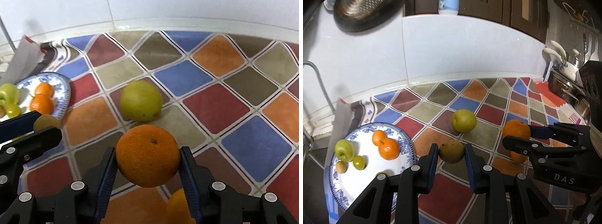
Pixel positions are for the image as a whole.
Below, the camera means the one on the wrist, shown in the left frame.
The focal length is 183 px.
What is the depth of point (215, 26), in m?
0.28
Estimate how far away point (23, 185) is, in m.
0.18
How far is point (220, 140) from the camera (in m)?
0.19
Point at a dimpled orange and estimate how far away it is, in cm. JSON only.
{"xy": [147, 155], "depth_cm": 10.0}
